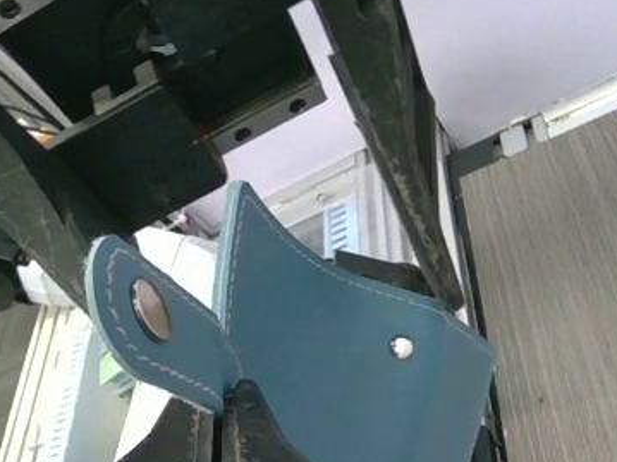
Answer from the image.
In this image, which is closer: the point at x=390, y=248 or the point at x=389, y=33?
The point at x=389, y=33.
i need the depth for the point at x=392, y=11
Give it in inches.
7.2 inches.
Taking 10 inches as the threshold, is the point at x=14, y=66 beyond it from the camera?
No.
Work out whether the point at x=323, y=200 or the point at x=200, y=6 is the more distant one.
The point at x=323, y=200.
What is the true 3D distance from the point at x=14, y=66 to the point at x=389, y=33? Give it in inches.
4.1 inches.
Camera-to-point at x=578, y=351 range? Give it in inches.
20.5 inches.
